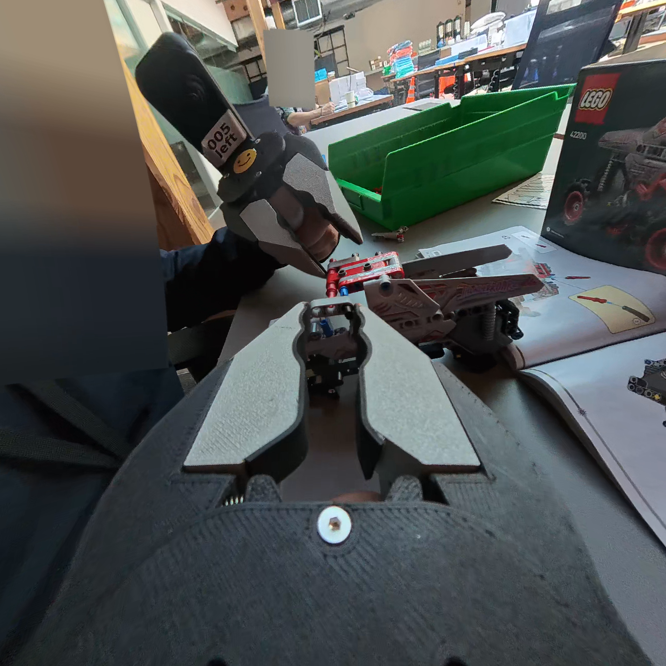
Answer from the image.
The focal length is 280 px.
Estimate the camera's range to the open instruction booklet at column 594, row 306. The camera is 20.1 cm from the open instruction booklet at column 594, row 306.
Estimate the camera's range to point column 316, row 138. The camera is 134.9 cm from point column 316, row 138.
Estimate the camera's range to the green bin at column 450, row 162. The camera is 36.6 cm from the green bin at column 450, row 162.
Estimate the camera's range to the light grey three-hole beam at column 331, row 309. The camera is 14.9 cm from the light grey three-hole beam at column 331, row 309.
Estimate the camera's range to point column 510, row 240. The camera is 31.7 cm from point column 510, row 240.
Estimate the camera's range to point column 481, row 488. The camera is 5.9 cm from point column 481, row 488.
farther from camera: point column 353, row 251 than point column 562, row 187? Yes
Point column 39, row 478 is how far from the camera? 19.3 cm from the camera.
